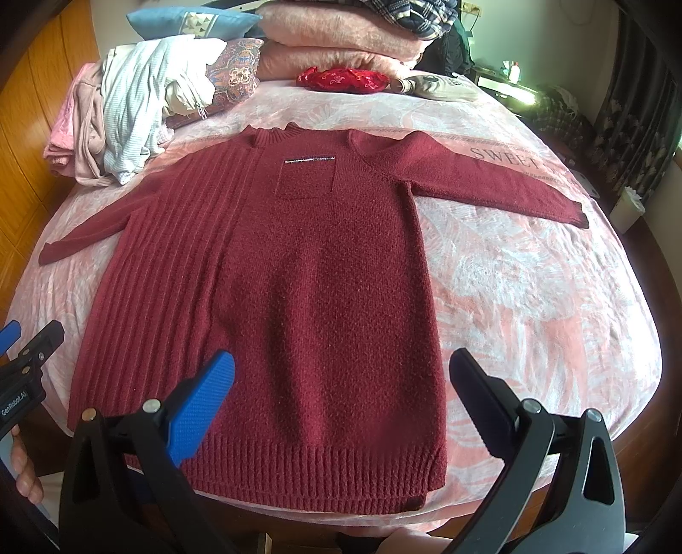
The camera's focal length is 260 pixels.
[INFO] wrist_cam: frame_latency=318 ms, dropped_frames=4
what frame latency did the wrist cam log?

318 ms

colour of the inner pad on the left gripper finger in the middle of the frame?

blue

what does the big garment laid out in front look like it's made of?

It looks like knitted yarn.

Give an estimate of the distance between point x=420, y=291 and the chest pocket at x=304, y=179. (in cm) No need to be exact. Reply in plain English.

As the crow flies, point x=420, y=291 to the chest pocket at x=304, y=179 is 24 cm.

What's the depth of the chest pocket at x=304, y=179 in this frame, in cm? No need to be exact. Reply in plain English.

Seen from the camera, the chest pocket at x=304, y=179 lies at a depth of 37 cm.

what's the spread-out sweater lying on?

on the bed

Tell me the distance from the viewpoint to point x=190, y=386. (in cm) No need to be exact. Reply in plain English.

The picture puts point x=190, y=386 at a depth of 8 cm.

